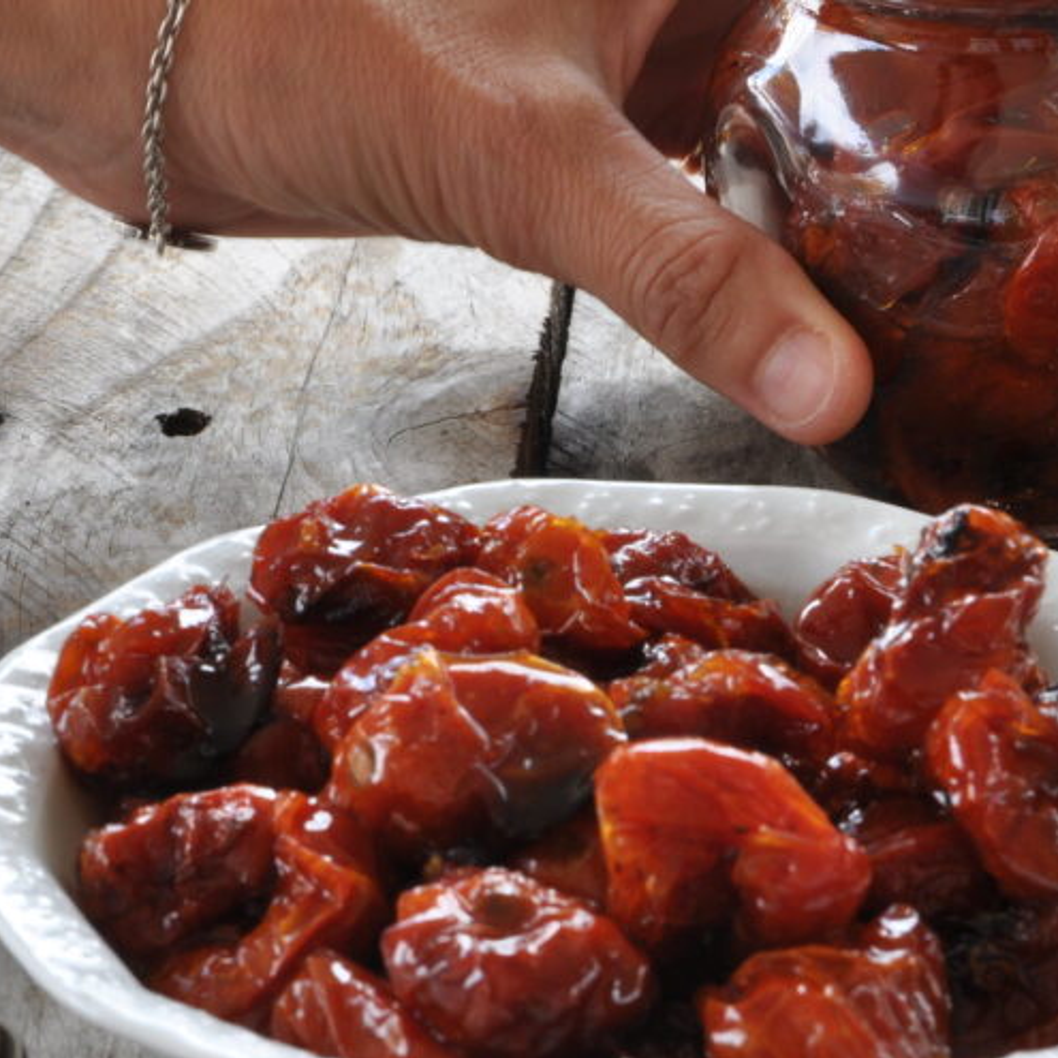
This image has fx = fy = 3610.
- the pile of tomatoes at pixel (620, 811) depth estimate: 41.9 cm
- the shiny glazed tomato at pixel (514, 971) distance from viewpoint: 40.7 cm
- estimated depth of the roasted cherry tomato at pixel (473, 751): 43.0 cm
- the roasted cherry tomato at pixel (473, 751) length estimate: 3.5 cm
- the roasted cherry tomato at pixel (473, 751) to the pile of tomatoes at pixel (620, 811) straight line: 2.2 cm
